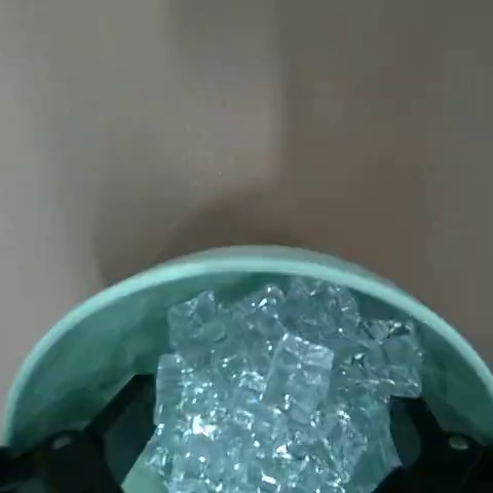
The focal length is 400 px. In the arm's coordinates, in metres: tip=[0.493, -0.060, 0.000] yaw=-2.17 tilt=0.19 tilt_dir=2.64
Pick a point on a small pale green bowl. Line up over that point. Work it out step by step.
Small pale green bowl: pixel (112, 338)
Spot straight below the gripper: (276, 381)
Gap right in the picture ~ -0.046 m
Gap up in the picture ~ 0.036 m
Picture right, in the arm's axes = (cos(yaw), sin(yaw)) = (cos(-2.17), sin(-2.17)) = (-0.564, -0.826)
Picture up, in the arm's axes = (-sin(yaw), cos(yaw)) = (0.826, -0.564)
Move = gap right * picture right + gap up * picture up = -0.046 * (-0.564, -0.826) + 0.036 * (0.826, -0.564) = (0.056, 0.018) m
Goal = tip + move = (0.493, -0.060) + (0.056, 0.018) = (0.549, -0.042) m
Distance to move = sqrt(0.056**2 + 0.018**2) = 0.059 m
Lined up already (within 0.02 m)? 0.059 >= 0.02, so no
